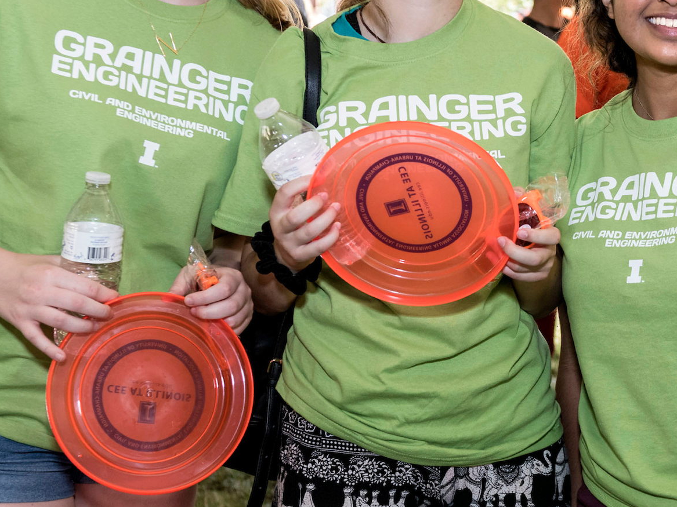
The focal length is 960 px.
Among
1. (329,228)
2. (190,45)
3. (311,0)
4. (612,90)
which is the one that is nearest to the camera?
(329,228)

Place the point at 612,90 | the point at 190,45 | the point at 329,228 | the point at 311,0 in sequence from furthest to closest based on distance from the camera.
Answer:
the point at 311,0 > the point at 612,90 > the point at 190,45 > the point at 329,228

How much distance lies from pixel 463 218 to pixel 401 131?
0.18 m

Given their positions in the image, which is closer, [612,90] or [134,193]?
[134,193]

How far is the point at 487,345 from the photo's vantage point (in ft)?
5.78

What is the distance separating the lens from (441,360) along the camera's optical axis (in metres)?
1.73

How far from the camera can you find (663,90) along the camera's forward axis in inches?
72.6

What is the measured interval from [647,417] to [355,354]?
544mm

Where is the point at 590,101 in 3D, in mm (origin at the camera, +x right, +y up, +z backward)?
(634, 381, -2351)

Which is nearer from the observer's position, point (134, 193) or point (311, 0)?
point (134, 193)

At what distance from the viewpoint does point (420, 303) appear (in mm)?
1629

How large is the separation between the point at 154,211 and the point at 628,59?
105 cm

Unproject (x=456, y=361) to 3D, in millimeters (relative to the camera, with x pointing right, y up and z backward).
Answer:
(212, -192, -1734)

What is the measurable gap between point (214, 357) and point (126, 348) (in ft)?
0.54

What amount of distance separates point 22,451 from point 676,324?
1.19 m

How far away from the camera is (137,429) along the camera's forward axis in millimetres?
1798

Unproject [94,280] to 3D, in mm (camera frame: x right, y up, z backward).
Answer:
(-403, -42, -1682)

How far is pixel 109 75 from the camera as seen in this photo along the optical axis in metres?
1.82

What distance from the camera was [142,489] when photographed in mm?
1782

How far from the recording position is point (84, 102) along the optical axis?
180cm

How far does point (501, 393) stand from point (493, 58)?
0.62 meters

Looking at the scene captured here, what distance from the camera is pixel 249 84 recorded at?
6.35 feet

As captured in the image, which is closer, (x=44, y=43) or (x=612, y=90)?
(x=44, y=43)
